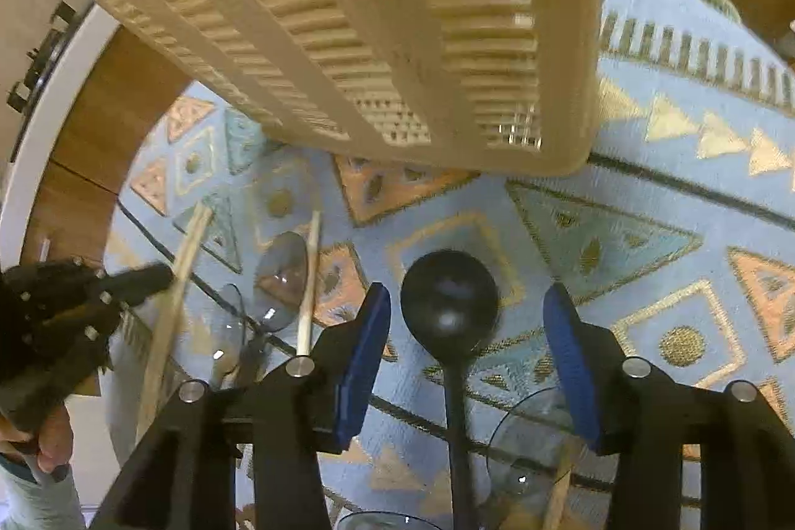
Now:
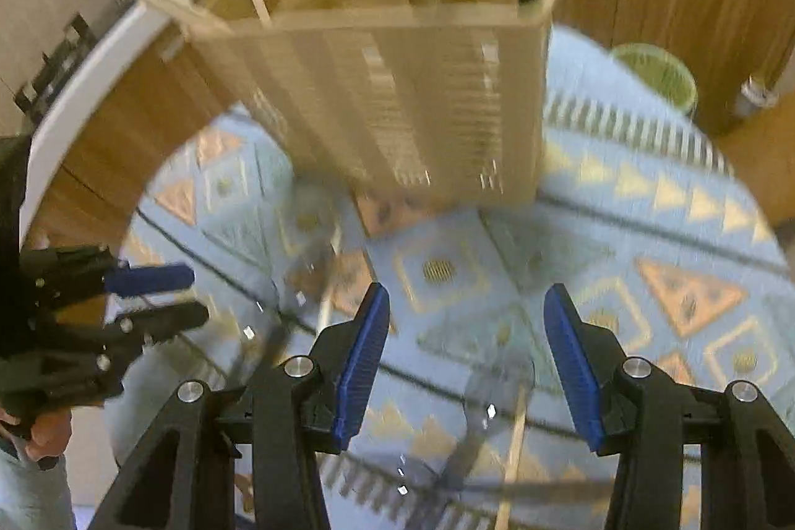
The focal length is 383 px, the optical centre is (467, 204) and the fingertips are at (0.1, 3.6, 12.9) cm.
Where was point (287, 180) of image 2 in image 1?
[257, 150]
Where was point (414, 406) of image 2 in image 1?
[424, 456]
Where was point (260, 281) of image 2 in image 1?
[230, 284]
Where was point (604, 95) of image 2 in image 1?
[670, 16]
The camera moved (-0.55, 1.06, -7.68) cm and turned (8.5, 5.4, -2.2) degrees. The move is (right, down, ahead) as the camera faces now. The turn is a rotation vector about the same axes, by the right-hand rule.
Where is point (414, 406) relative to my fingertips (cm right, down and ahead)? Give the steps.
Match in image 1: (424, 456)
Lens distortion: too large to triangulate
Depth by eye ≈ 19.4 cm
Right of the camera ≈ -3.0 cm
Down from the camera ≈ 11.5 cm
From the fingertips = (right, down, depth) - fingertips = (-3.0, 11.5, 19.4) - (0.1, 3.6, 12.9) = (-3.1, 7.9, 6.5) cm
Between the fingers? no
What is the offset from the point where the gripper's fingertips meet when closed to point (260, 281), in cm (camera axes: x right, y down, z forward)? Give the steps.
Match in image 1: (230, 284)
Lens distortion: too large to triangulate
Depth by eye ≈ 23.8 cm
Right of the camera ≈ -14.7 cm
Down from the camera ≈ 5.5 cm
From the fingertips = (right, down, depth) - fingertips = (-14.7, 5.5, 23.8) - (0.1, 3.6, 12.9) = (-14.8, 1.9, 10.9) cm
Between the fingers? no
